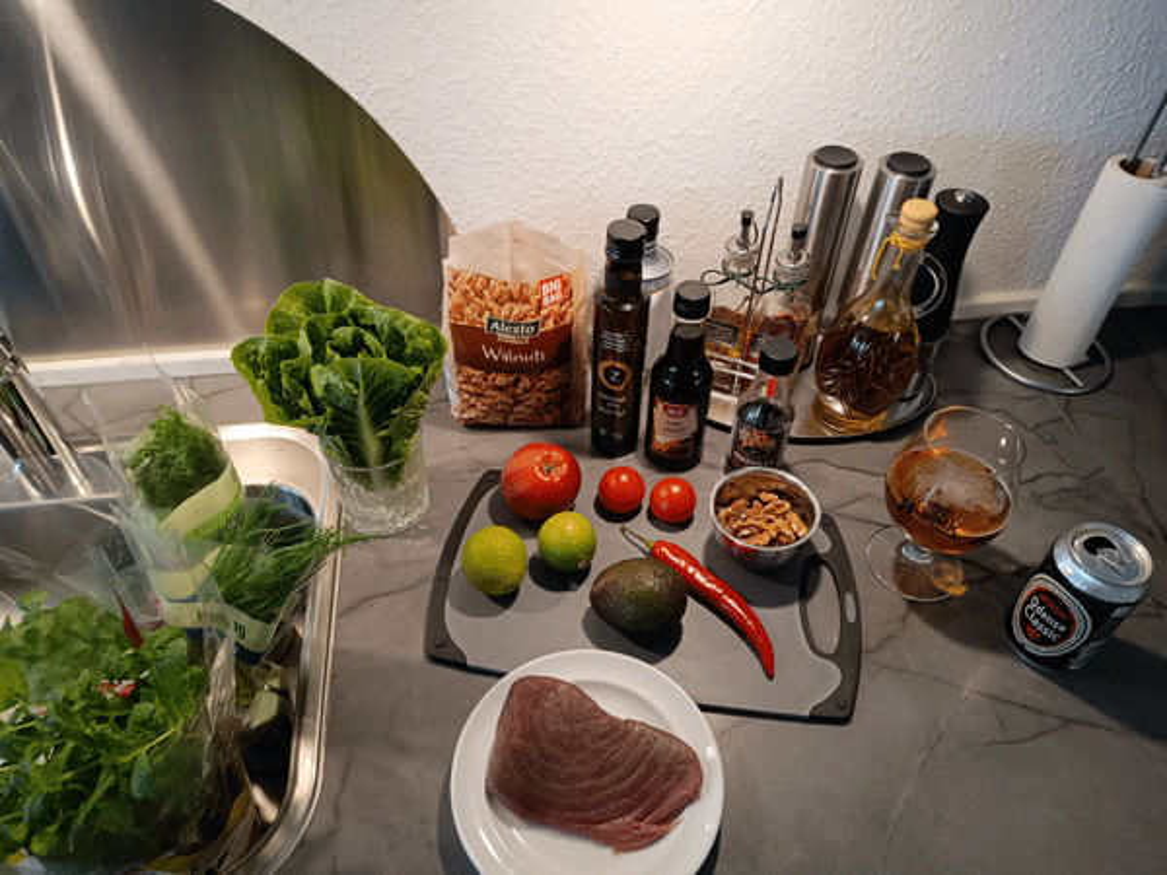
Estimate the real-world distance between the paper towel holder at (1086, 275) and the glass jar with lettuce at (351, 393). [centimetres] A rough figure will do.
72

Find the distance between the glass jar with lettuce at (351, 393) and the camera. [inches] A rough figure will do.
29

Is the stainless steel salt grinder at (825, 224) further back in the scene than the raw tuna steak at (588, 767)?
yes

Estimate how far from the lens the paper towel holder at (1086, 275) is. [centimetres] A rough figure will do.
97

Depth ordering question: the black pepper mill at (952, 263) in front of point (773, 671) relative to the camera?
no

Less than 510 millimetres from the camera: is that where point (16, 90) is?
no

